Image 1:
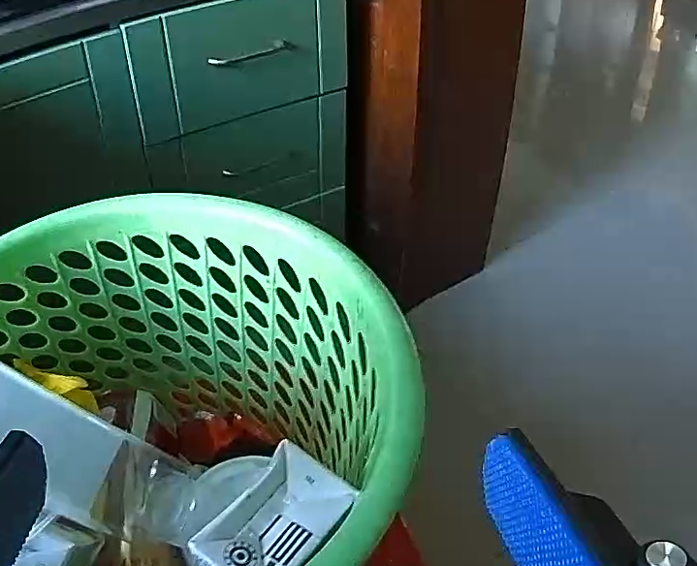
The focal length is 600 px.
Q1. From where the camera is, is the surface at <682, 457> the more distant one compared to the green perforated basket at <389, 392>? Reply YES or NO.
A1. YES

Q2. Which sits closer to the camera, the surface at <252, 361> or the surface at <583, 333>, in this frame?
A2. surface at <252, 361>

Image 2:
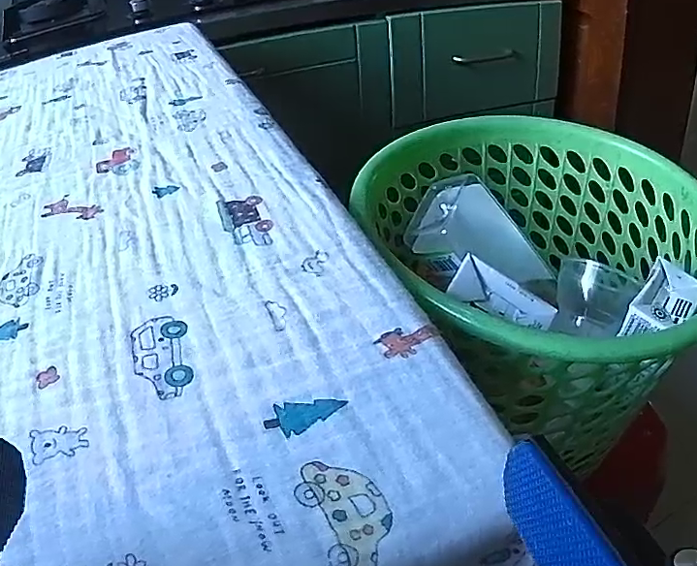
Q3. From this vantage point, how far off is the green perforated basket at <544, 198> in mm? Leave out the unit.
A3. 500

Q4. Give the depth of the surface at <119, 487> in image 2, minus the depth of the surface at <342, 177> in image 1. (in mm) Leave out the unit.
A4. -978

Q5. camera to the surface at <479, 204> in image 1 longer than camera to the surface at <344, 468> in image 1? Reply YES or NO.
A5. YES

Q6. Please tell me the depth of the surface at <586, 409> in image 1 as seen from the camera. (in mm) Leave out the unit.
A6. 1171

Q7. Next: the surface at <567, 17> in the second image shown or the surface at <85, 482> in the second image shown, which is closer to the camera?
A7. surface at <85, 482> in the second image shown

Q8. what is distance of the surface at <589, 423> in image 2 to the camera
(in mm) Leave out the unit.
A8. 356

